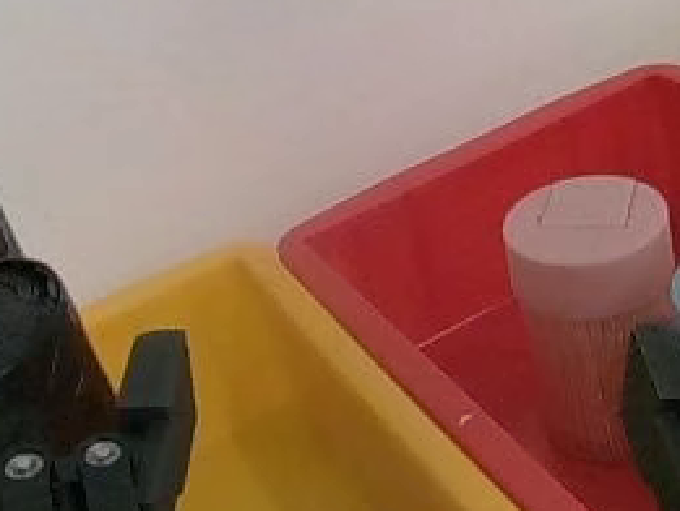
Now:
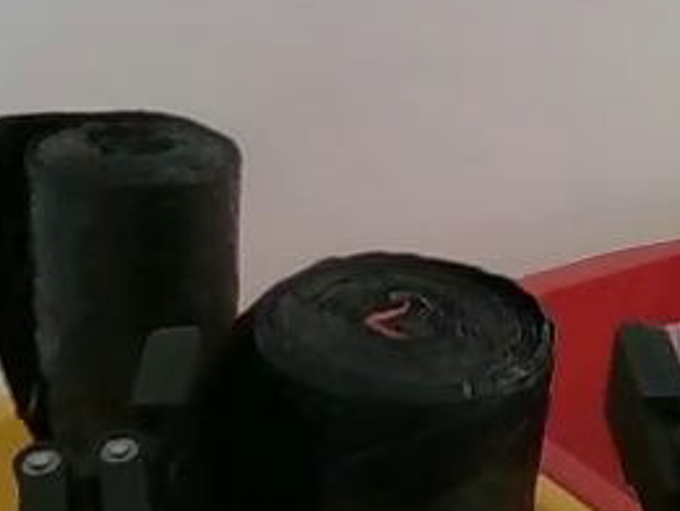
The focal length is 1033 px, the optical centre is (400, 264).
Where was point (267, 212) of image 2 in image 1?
[228, 135]
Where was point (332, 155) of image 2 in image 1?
[277, 66]
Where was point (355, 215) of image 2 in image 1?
[321, 115]
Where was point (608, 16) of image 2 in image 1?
out of view
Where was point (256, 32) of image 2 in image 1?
out of view
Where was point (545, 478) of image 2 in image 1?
[388, 373]
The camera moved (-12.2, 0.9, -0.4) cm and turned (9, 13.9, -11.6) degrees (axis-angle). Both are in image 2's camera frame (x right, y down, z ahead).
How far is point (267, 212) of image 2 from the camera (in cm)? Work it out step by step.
Match in image 1: (228, 135)
Lens distortion: small
Corrected for the turn = (228, 135) rotated by (-9, -13.9, 11.6) degrees = (-26, 234)
Shift in x = -26 - 267 = -293 px
Pixels from centre = -26 - 400 = -426 px
Depth = (focal length * move right - pixels from centre * move ahead) / shift = (1033 * (-12.2) - (-426) * (-0.4)) / (-293) = (-12602.6 - 170.4) / (-293) = -12773 / (-293) = 43.6 cm
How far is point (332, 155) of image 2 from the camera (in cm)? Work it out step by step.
Match in image 1: (277, 66)
Lens distortion: small
Corrected for the turn = (277, 66) rotated by (-9, -13.9, 11.6) degrees = (45, 177)
Shift in x = 45 - 332 = -287 px
Pixels from centre = 45 - 400 = -355 px
Depth = (focal length * move right - pixels from centre * move ahead) / shift = (1033 * (-12.2) - (-355) * (-0.4)) / (-287) = (-12602.6 - 142) / (-287) = -12744.6 / (-287) = 44.4 cm
